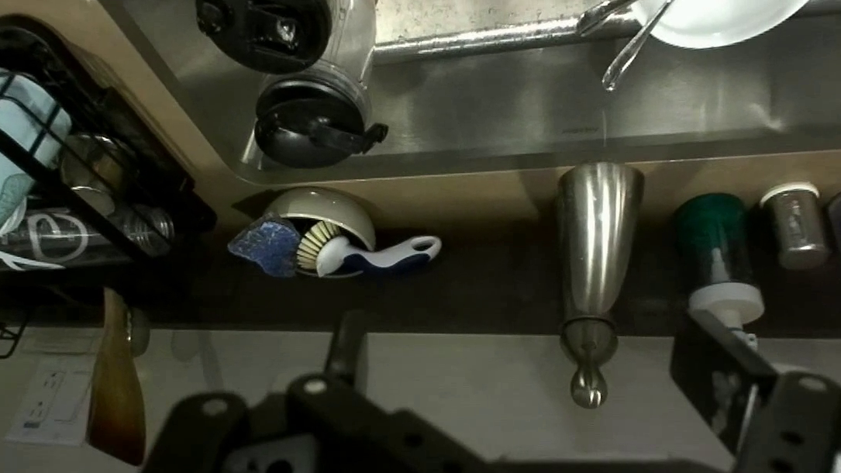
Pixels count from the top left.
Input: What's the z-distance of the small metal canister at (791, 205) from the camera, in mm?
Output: ~517 millimeters.
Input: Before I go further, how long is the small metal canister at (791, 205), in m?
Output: ~0.079 meters.
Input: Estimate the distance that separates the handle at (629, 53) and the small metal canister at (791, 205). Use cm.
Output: ~20.7 centimeters.
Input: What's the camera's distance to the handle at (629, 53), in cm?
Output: ~55.4 centimeters.
